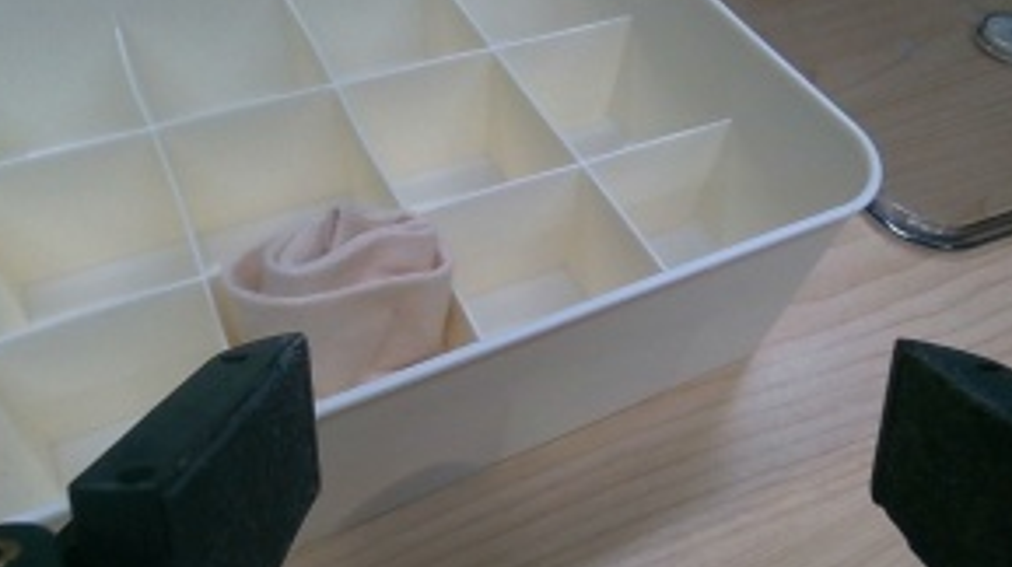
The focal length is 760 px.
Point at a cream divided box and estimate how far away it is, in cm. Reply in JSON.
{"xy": [92, 99], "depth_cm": 27.5}
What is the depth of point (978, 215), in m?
0.307
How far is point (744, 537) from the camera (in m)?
0.222
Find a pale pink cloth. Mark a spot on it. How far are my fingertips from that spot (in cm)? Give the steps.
Where the fingertips would meet: at (586, 387), depth ~ 11.4 cm
Pale pink cloth: at (344, 281), depth ~ 18.3 cm
Ahead = object depth - fingertip depth = 18.3 - 11.4 = 6.9 cm
Right of the fingertips ~ -5.2 cm
Down from the fingertips ~ -2.1 cm
Total distance = sqrt(ahead**2 + right**2 + down**2) = sqrt(6.9**2 + (-5.2)**2 + (-2.1)**2) = 8.9 cm
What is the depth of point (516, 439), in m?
0.215
